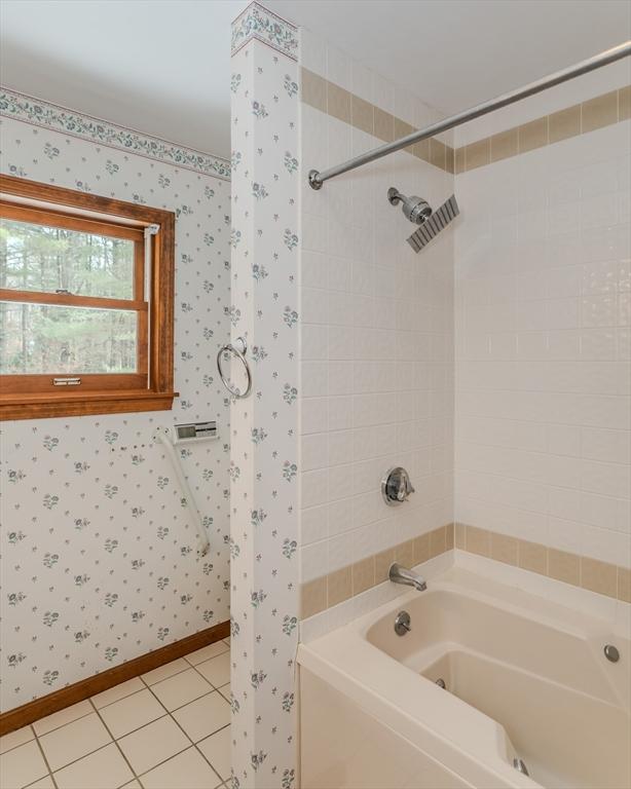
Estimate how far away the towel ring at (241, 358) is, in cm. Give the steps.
Opposite edges: (228, 343), (239, 399)
True size ≈ 16.4 cm
Size in the image = √((239 − 228)² + (399 − 343)²) = 57 px
Focal length ≈ 490 px
Distance = focal length × true size ÷ size in the image = 490 × 16.4 ÷ 57 = 141.0 cm
